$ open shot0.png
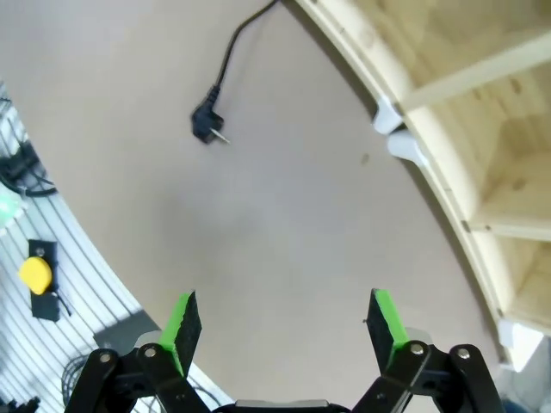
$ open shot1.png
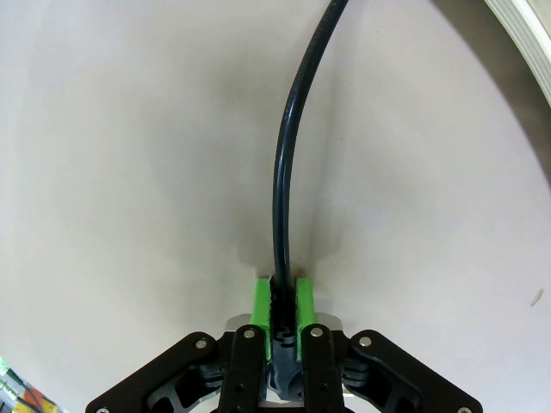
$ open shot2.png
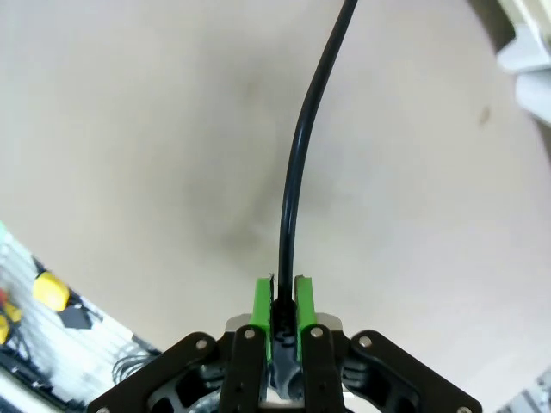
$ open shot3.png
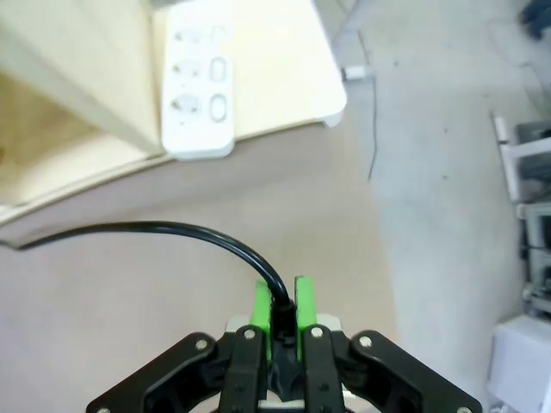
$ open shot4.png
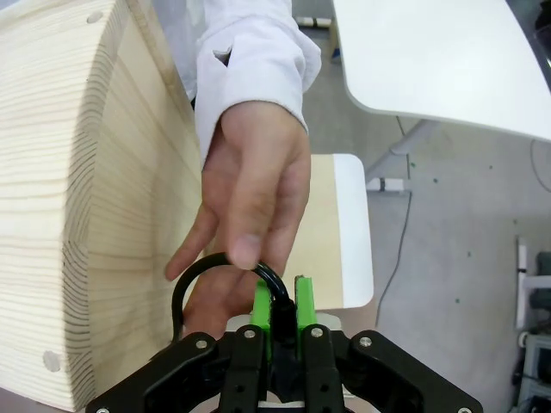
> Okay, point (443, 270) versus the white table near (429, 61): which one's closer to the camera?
the white table near (429, 61)
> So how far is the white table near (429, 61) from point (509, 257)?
around 139.5 centimetres
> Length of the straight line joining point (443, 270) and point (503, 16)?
around 113.0 centimetres
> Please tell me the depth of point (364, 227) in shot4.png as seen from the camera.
around 38.1 centimetres
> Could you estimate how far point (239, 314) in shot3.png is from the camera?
around 37.7 centimetres
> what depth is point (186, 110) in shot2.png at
around 18.9 centimetres
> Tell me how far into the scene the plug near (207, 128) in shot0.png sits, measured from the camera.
around 34.3 centimetres
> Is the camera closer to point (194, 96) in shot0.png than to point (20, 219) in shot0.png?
yes
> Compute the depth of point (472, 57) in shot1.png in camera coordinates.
around 12.0 centimetres
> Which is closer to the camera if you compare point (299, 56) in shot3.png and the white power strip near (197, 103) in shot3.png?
the white power strip near (197, 103) in shot3.png
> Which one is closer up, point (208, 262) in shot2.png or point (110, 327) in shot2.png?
point (208, 262) in shot2.png
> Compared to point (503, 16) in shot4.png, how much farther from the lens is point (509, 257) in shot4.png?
around 77.4 centimetres
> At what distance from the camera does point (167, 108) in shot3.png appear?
around 28.1 centimetres
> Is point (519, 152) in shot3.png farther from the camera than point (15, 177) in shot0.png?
yes
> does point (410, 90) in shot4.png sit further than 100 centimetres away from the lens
no
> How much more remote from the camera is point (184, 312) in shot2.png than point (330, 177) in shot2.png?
around 4.0 centimetres
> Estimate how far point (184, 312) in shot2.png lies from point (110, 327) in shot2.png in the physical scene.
around 29.6 centimetres
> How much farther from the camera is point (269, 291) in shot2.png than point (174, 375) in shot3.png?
4.6 centimetres
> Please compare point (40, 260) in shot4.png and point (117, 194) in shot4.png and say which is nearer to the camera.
point (40, 260) in shot4.png
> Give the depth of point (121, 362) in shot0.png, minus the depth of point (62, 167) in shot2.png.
-10.6 centimetres
